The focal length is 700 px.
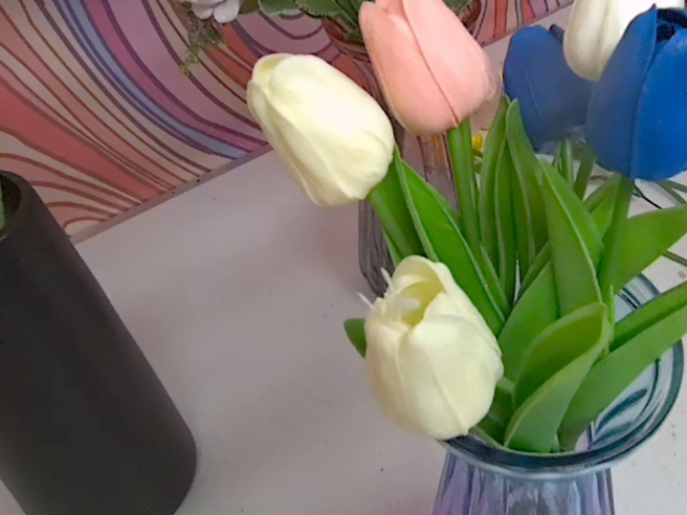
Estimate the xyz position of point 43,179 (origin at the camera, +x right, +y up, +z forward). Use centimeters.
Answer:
(-25.2, 6.4, 66.3)

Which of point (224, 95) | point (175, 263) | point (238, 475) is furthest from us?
point (224, 95)

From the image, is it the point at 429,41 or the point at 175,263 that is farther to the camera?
the point at 175,263

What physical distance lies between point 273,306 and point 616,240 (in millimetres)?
394

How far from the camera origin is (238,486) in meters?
0.466

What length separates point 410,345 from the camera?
156mm

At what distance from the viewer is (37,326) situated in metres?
0.350

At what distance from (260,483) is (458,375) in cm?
33.1

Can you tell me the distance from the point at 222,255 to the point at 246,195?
79 mm

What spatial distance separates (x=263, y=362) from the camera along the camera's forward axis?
53.4cm

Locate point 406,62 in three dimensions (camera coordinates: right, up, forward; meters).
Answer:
(0.020, 0.054, 0.208)

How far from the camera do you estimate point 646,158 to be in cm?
17.5

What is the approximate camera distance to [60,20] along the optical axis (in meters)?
0.614

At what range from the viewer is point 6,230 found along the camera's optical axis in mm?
332

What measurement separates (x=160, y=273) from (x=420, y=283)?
0.487 m

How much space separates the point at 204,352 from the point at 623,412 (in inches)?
15.10

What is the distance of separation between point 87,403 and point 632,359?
0.278 m

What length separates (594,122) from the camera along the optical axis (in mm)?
185

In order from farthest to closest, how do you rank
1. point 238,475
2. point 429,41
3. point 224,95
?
1. point 224,95
2. point 238,475
3. point 429,41

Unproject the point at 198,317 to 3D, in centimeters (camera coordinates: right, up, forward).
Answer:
(-10.7, -4.4, 57.6)

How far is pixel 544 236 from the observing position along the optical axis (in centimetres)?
24.4

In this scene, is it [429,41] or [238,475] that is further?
[238,475]
